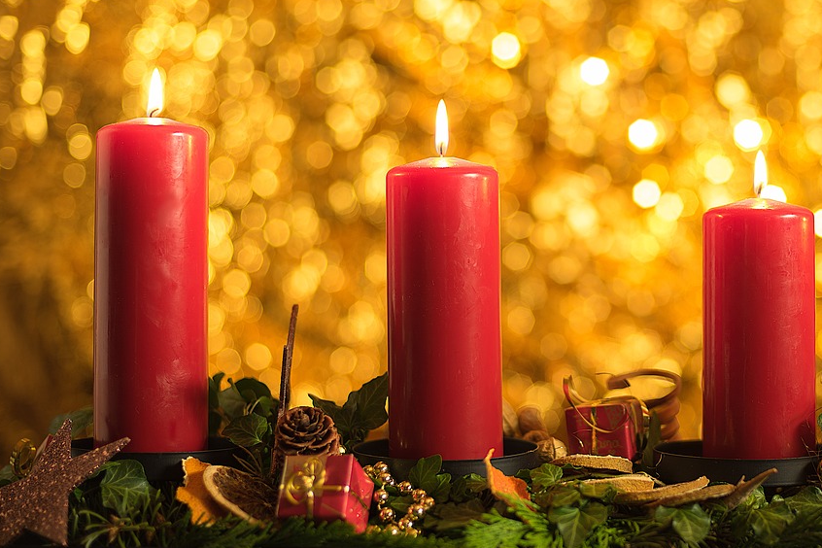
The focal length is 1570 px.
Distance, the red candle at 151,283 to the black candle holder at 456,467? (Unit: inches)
7.9 inches

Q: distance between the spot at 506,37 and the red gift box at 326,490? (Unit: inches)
21.2 inches

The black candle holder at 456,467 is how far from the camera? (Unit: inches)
33.8 inches

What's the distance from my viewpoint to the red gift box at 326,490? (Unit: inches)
32.0 inches

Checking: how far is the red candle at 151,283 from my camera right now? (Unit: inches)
34.5 inches

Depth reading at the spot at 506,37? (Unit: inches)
49.4 inches

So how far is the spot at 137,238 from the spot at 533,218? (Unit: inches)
17.2 inches

